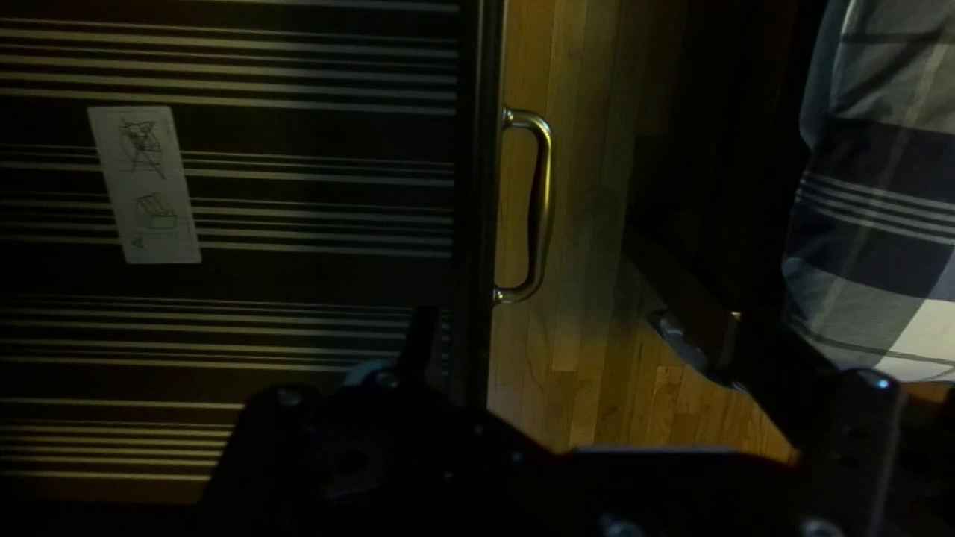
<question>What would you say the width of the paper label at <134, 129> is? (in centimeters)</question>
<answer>~4.9 cm</answer>
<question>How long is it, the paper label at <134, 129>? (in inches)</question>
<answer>~3.8 in</answer>
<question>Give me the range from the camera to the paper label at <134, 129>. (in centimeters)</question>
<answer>~32.3 cm</answer>
